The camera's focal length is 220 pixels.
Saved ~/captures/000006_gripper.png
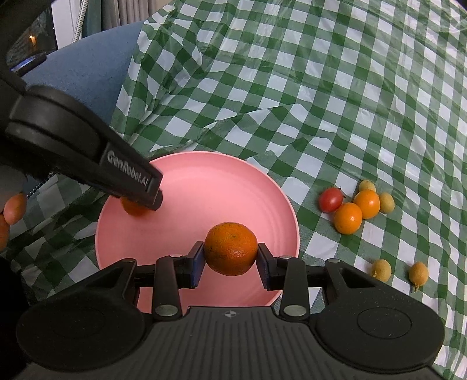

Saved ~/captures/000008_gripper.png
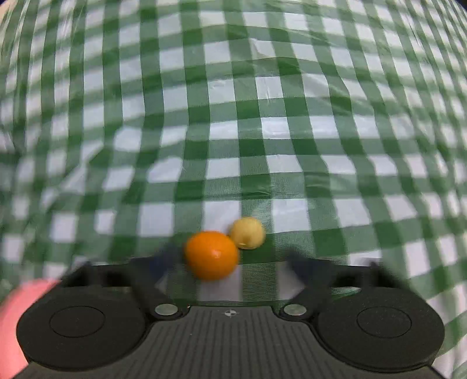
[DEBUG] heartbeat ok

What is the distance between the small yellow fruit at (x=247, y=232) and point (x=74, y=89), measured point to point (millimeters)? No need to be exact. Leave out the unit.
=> 317
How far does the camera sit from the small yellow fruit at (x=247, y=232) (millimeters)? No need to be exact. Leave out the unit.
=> 162
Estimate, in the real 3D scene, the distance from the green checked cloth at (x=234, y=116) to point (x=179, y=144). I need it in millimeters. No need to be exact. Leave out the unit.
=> 74
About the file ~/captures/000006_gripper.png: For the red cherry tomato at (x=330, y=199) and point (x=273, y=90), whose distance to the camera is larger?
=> point (x=273, y=90)
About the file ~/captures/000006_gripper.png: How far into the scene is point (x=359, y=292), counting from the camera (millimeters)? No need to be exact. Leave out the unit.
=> 60
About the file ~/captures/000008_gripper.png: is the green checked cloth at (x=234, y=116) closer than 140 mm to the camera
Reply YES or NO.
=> NO.
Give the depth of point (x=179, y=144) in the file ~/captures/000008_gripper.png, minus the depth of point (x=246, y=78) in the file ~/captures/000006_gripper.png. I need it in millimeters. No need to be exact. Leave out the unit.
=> -138
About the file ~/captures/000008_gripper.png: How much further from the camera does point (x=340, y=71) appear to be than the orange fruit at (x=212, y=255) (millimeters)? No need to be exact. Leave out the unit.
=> 94
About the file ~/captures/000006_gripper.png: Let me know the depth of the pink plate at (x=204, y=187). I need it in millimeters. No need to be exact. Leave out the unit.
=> 251
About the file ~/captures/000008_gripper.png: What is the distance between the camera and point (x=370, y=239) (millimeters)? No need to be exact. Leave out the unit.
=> 161
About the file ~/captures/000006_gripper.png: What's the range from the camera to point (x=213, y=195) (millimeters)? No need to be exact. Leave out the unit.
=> 246
